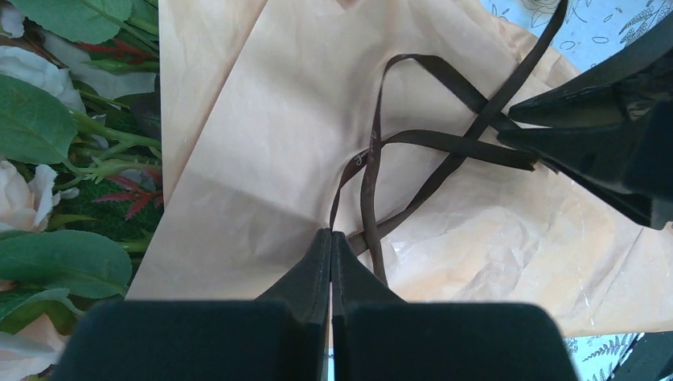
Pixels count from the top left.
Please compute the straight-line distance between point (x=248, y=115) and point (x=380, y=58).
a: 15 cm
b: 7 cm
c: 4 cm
b
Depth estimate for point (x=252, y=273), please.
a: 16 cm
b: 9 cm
a
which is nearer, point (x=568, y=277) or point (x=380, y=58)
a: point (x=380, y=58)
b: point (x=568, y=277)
a
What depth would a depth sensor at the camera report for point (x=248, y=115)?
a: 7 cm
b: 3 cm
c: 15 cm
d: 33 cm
c
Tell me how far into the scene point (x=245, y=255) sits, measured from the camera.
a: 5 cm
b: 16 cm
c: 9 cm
b
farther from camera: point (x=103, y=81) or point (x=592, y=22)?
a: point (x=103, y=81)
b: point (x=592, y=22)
b
